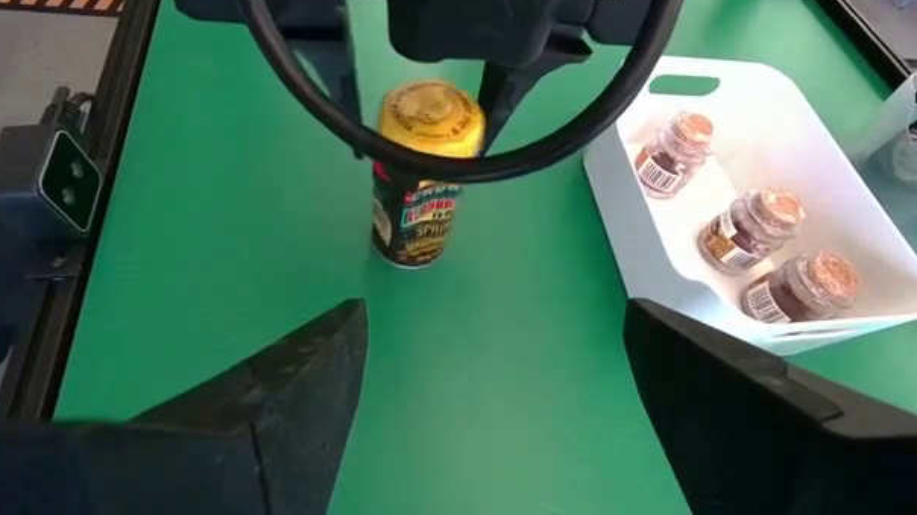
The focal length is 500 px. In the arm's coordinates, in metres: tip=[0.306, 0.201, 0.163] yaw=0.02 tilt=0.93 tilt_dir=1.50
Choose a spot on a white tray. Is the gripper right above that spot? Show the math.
White tray: at (820, 196)
Going straight down, the gripper lands at: (433, 456)
Gap right in the image ≈ 0.249 m
Gap up in the image ≈ 0.157 m
Image right, in the arm's axes = (cos(yaw), sin(yaw)) = (cos(0.02), sin(0.02)) = (1.000, 0.020)
Image up, in the arm's axes = (-sin(yaw), cos(yaw)) = (-0.020, 1.000)
Move = gap right * image right + gap up * image up = 0.249 * (1.000, 0.020) + 0.157 * (-0.020, 1.000) = (0.246, 0.162) m
New position = tip + move = (0.306, 0.201) + (0.246, 0.162) = (0.552, 0.363) m
Distance to move = sqrt(0.246^2 + 0.162^2) = 0.295 m
Lined up (within 0.02 m)? 0.295 >= 0.02, so no
